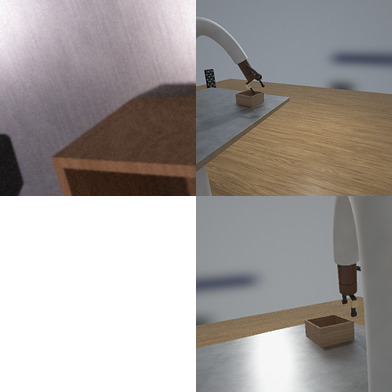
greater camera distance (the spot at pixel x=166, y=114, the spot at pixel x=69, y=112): the spot at pixel x=69, y=112
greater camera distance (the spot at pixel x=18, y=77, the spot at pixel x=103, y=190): the spot at pixel x=18, y=77
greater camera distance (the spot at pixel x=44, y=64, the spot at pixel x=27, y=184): the spot at pixel x=27, y=184
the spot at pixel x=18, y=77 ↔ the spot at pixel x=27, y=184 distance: 3 inches
